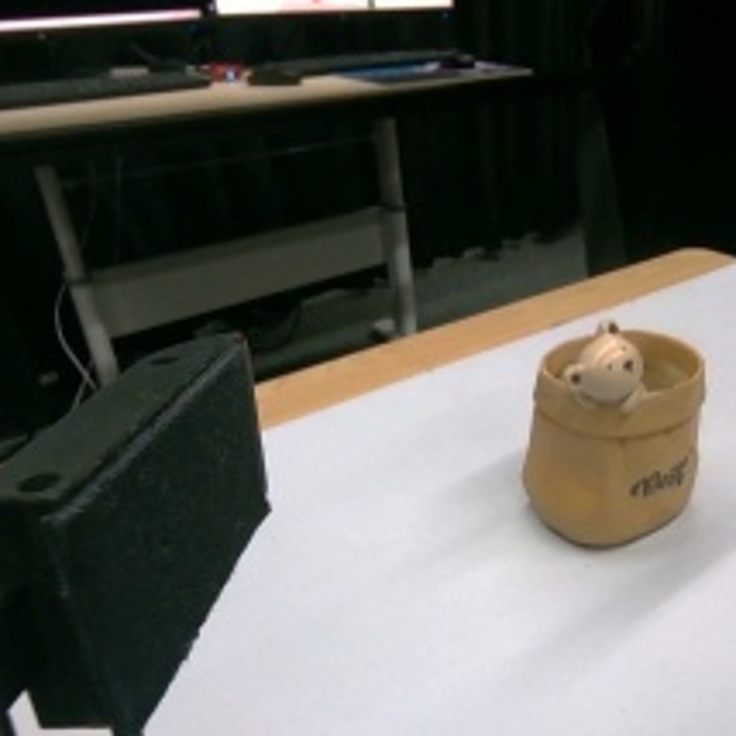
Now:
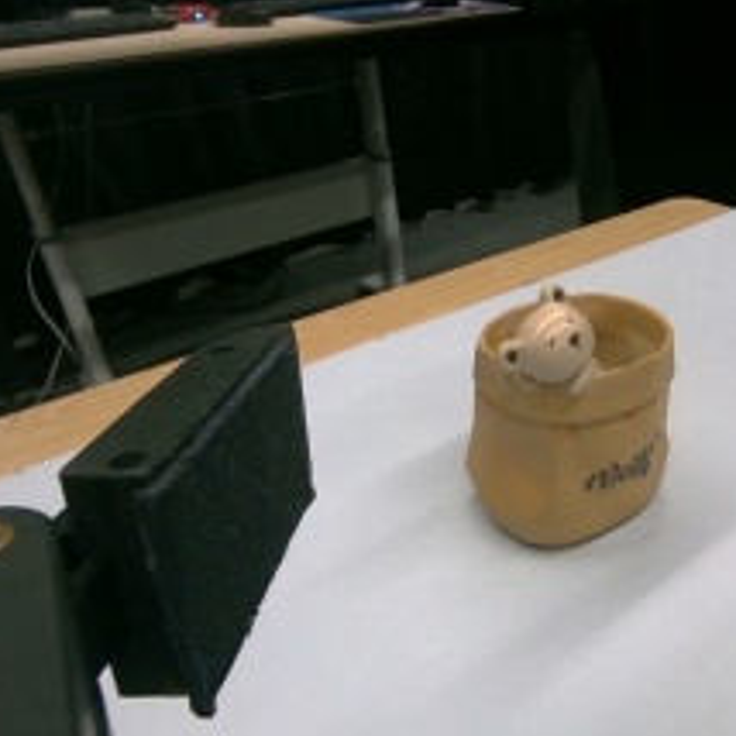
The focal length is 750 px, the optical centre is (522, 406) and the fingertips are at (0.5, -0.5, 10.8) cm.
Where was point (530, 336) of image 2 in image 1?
[591, 361]
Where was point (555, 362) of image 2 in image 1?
[611, 384]
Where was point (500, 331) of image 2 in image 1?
[557, 359]
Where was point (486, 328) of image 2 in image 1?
[545, 356]
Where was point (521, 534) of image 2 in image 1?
[573, 536]
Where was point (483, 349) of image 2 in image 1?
[544, 373]
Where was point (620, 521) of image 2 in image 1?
[660, 524]
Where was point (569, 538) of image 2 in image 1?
[616, 538]
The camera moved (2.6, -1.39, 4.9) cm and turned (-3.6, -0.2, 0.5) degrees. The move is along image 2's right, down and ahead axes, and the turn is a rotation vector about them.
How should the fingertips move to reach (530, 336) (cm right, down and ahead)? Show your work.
In image 1: (591, 361)
Lens distortion: small
Corrected for the turn = (591, 361) rotated by (3.6, 0.2, -0.5) degrees = (593, 313)
Disparity in x = 593 − 530 = 63 px
Pixels from centre = 593 − 522 = 71 px
Depth = (focal length × move right − pixels from centre × move ahead) ÷ disparity = (750 × 2.6 − 71 × 4.9) ÷ 63 = (1950 − 347.9) ÷ 63 = 1602.1 ÷ 63 = 25.4 cm
Right of the camera = (x − centre x) × depth ÷ focal length = (530 − 522) × 25.4 ÷ 750 = 0.3 cm
Down from the camera = (y − centre y) × depth ÷ focal length = (336 − 406) × 25.4 ÷ 750 = -2.4 cm
From the fingertips = (right, down, depth) − fingertips = (0.3, -2.4, 25.4) − (0.5, -0.5, 10.8) = (-0.2, -1.9, 14.6) cm
Would the fingertips close on that exact spot? no
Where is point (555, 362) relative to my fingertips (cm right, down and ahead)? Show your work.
In image 1: (611, 384)
Lens distortion: small
Corrected for the turn = (611, 384) rotated by (3.6, 0.2, -0.5) degrees = (614, 336)
Disparity in x = 614 − 555 = 59 px
Pixels from centre = 614 − 522 = 92 px
Depth = (focal length × move right − pixels from centre × move ahead) ÷ disparity = (750 × 2.6 − 92 × 4.9) ÷ 59 = (1950 − 450.8) ÷ 59 = 1499.2 ÷ 59 = 25.4 cm
Right of the camera = (x − centre x) × depth ÷ focal length = (555 − 522) × 25.4 ÷ 750 = 1.1 cm
Down from the camera = (y − centre y) × depth ÷ focal length = (362 − 406) × 25.4 ÷ 750 = -1.5 cm
From the fingertips = (right, down, depth) − fingertips = (1.1, -1.5, 25.4) − (0.5, -0.5, 10.8) = (0.6, -1.0, 14.6) cm
Would the fingertips close on that exact spot? no
